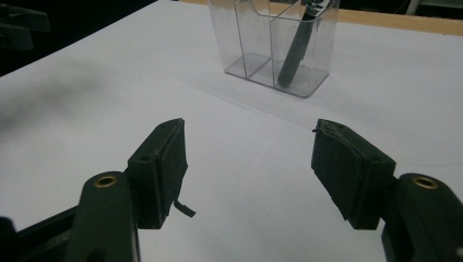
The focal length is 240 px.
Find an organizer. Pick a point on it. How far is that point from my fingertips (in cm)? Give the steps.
Where the fingertips would meet: at (249, 144), depth ≈ 11.2 cm
Organizer: at (275, 35), depth ≈ 22.9 cm
Ahead = object depth − fingertip depth = 22.9 − 11.2 = 11.7 cm
Right of the fingertips ≈ 3.4 cm
Down from the fingertips ≈ -9.9 cm
Distance = √(ahead² + right² + down²) = √(11.7² + 3.4² + (-9.9)²) = 15.7 cm
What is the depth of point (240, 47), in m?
0.27
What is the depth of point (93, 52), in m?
0.46
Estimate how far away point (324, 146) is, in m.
0.09
